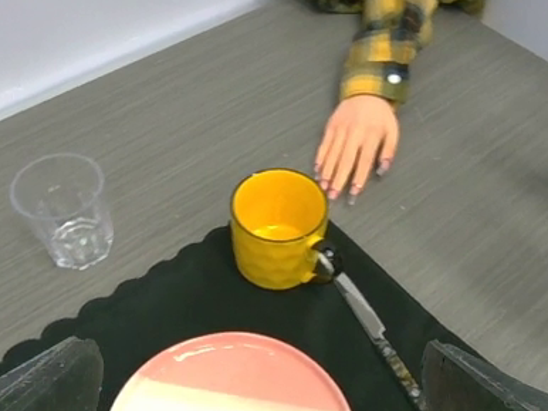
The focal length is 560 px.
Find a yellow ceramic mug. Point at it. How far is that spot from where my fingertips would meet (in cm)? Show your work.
Where the fingertips would meet: pixel (261, 353), depth ≈ 14.9 cm
Yellow ceramic mug: pixel (280, 228), depth ≈ 57.8 cm
Forward = object depth - fingertip depth = 57.8 - 14.9 = 42.9 cm
Right of the fingertips ≈ 1.0 cm
Down from the fingertips ≈ -7.6 cm
Straight-line distance = √(forward² + right² + down²) = √(42.9² + 1.0² + (-7.6)²) = 43.6 cm
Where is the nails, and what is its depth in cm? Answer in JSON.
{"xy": [352, 192], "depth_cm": 61.6}
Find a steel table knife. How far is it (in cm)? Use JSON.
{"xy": [379, 340], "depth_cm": 51.6}
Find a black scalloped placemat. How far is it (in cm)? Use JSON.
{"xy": [175, 296], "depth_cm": 54.1}
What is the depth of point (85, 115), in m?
0.69
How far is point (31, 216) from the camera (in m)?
0.49
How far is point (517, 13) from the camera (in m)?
0.83
